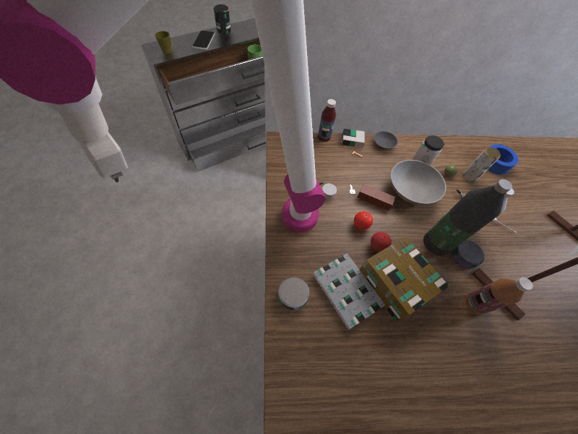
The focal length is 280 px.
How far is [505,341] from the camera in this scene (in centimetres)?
77.0

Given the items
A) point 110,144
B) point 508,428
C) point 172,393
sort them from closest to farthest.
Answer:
point 110,144 < point 508,428 < point 172,393

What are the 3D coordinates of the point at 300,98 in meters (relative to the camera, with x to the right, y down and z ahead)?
(0.020, -0.207, 0.492)

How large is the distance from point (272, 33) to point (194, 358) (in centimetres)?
133.8

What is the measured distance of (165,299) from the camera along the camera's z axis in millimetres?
1419

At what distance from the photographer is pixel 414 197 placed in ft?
3.27

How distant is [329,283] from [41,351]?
4.530 ft

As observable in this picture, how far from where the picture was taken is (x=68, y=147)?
1886 millimetres

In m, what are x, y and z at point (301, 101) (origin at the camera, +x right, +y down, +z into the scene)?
(0.022, -0.204, 0.500)

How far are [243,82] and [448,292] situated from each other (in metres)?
1.34

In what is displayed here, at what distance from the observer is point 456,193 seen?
1.02 meters

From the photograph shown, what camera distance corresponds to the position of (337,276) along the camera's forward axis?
81.3cm

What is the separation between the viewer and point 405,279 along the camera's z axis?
0.75 metres

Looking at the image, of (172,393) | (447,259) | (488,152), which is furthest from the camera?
(172,393)

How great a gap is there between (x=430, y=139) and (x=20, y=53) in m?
1.04

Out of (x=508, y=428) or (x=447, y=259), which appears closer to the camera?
(x=508, y=428)

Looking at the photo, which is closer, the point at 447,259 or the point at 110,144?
the point at 110,144

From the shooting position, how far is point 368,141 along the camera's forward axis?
1135 millimetres

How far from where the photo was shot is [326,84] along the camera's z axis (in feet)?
4.19

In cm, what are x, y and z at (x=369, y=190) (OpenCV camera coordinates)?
(27.5, -9.0, 96.3)

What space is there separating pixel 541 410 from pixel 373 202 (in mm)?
676

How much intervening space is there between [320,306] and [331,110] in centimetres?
66.7

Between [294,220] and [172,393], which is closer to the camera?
[294,220]
